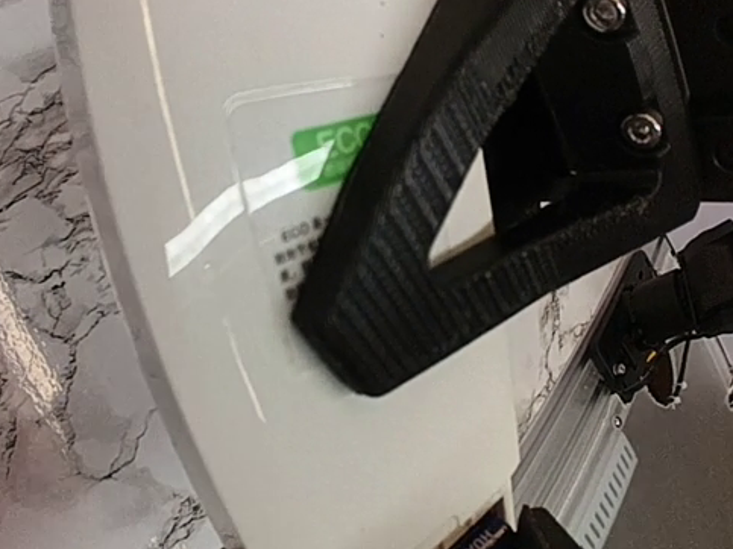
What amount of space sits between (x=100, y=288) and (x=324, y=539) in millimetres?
194

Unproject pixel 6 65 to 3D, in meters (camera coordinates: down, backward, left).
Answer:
(-0.112, -0.216, 0.197)

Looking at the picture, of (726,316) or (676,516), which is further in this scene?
(676,516)

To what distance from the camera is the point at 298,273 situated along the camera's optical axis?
0.056 metres

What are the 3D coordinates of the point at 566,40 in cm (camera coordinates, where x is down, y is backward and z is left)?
(-3.7, -7.1, -3.1)

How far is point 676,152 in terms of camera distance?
77 millimetres

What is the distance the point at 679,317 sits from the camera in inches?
15.61

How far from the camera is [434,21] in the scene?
62 millimetres

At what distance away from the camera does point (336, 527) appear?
0.208 ft

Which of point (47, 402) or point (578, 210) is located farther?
point (47, 402)

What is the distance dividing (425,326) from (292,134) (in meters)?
0.027

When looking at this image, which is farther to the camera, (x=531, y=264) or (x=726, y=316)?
(x=726, y=316)

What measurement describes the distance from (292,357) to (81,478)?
183 millimetres

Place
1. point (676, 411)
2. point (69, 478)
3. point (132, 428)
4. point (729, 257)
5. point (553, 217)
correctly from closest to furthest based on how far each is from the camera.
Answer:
1. point (553, 217)
2. point (69, 478)
3. point (132, 428)
4. point (729, 257)
5. point (676, 411)

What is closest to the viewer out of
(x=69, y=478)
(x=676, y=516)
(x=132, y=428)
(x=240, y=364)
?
(x=240, y=364)

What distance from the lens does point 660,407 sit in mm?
446

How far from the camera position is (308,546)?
2.40 inches

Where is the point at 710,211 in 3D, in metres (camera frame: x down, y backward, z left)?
(-0.081, -0.555, -0.444)

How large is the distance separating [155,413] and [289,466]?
17.9 cm

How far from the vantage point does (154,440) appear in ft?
0.671

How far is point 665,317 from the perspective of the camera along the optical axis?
0.407 m

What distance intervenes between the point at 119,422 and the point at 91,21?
200mm

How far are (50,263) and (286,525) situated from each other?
0.660 ft
